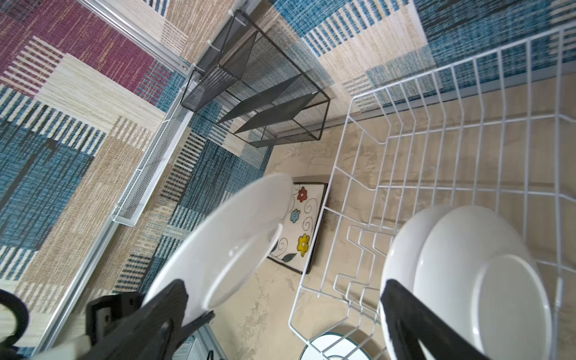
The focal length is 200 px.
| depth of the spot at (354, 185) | 49.9 centimeters. |
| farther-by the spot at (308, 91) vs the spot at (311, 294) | 9.4 centimeters. |
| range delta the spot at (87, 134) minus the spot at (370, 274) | 18.1 centimeters. |
